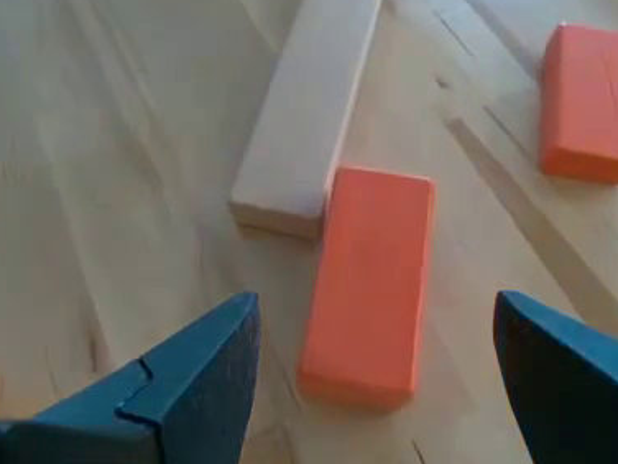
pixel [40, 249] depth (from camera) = 17.6cm.
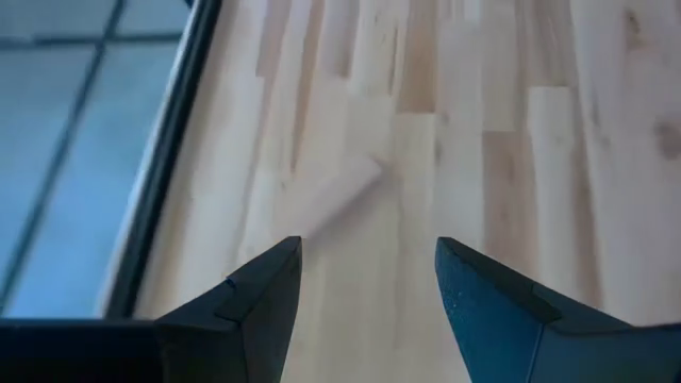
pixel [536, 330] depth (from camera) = 6.2cm.
